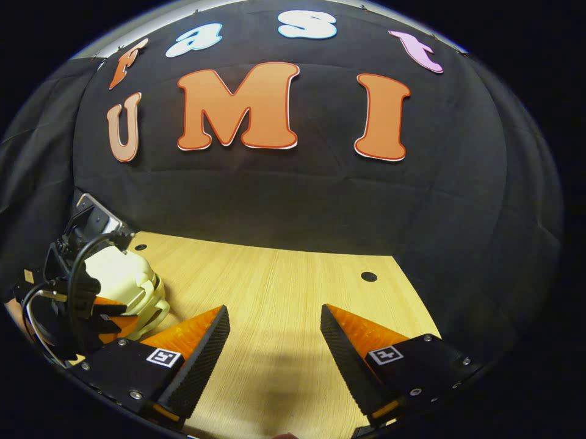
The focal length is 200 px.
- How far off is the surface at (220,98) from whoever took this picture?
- 0.410 m or so.
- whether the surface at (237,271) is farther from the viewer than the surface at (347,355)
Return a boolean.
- true
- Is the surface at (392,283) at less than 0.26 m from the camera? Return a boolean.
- false
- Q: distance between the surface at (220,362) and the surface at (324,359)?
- They're about 0.193 m apart.
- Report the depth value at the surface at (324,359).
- That's 0.273 m.
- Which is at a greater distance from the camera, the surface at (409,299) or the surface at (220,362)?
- Looks like the surface at (409,299).
